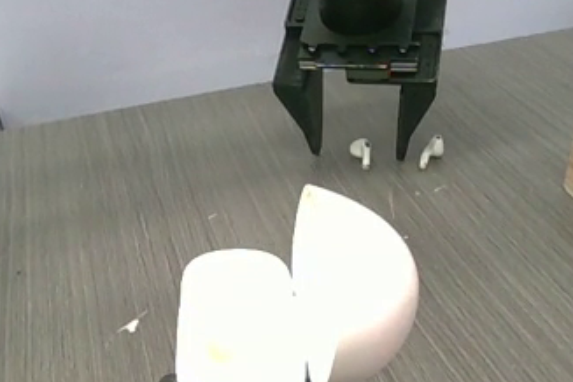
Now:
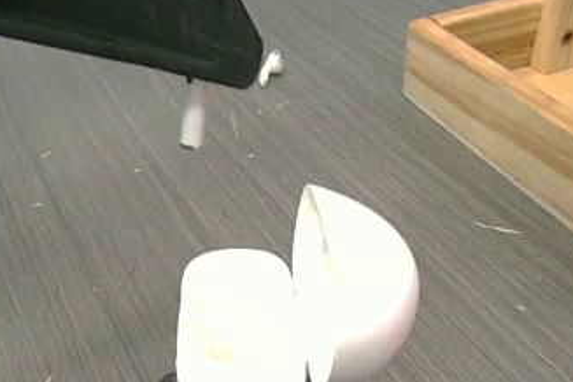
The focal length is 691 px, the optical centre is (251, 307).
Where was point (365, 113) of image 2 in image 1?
[523, 204]
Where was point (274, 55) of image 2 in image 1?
[436, 139]
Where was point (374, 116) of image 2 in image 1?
[532, 209]
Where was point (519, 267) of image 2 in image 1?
out of view
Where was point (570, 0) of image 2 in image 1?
out of view
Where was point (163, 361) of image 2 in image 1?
out of view
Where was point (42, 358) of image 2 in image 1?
out of view
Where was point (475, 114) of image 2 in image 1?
out of view
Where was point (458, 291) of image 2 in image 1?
out of view
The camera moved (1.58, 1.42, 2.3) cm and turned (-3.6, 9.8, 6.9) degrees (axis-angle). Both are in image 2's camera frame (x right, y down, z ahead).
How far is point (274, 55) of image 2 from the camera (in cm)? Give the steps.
Same point in image 1: (436, 139)
Lens distortion: small
Corrected for the turn = (436, 139) rotated by (3.6, -9.8, -6.9) degrees = (293, 84)
Disparity in y = 84 - 55 = 29 px
Pixels from centre = 84 - 307 = -223 px
Depth = (focal length × move down - pixels from centre × move ahead) / disparity = (691 × 1.42 - (-223) × 2.3) / 29 = (981.22 - (-512.9)) / 29 = 1494.12 / 29 = 51.5 cm
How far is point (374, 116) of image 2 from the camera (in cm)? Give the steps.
Same point in image 1: (532, 209)
Lens distortion: small
Corrected for the turn = (532, 209) rotated by (3.6, -9.8, -6.9) degrees = (389, 145)
Disparity in y = 145 - 116 = 29 px
Pixels from centre = 145 - 307 = -162 px
Depth = (focal length × move down - pixels from centre × move ahead) / disparity = (691 × 1.42 - (-162) × 2.3) / 29 = (981.22 - (-372.6)) / 29 = 1353.82 / 29 = 46.7 cm
